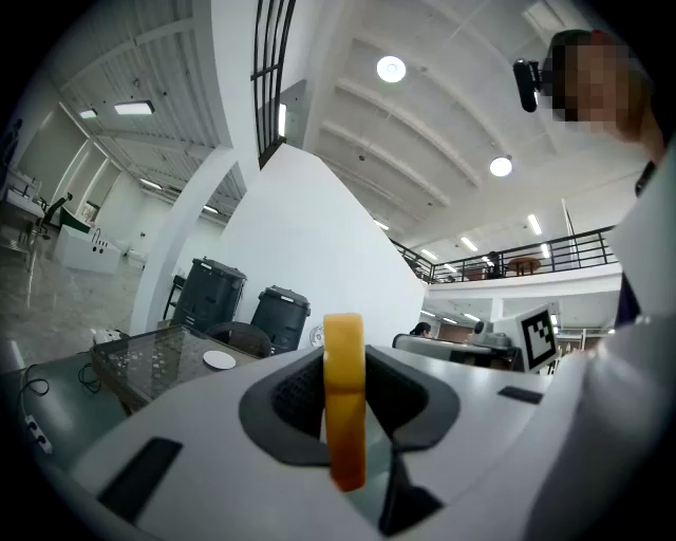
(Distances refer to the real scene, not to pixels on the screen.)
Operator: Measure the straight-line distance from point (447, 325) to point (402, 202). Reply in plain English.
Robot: The vector from point (447, 325) to point (402, 202) has a length of 23.2 feet.
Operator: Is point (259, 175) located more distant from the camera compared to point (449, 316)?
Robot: no
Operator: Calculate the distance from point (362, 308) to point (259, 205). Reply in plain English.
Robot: The segment joining point (362, 308) and point (259, 205) has a length of 8.2 feet.
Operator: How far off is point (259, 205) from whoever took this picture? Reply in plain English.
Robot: In this image, the depth of point (259, 205) is roughly 7.8 feet.
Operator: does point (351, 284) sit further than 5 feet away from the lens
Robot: yes
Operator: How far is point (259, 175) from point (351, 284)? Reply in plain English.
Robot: Between point (259, 175) and point (351, 284), the distance is 8.4 feet.
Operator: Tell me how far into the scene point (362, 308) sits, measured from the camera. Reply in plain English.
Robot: Point (362, 308) appears at a camera distance of 9.0 feet.
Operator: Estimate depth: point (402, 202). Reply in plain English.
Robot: Looking through the camera, point (402, 202) is about 21.6 feet away.
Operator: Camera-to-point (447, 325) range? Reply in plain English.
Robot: In this image, the depth of point (447, 325) is roughly 25.3 feet.
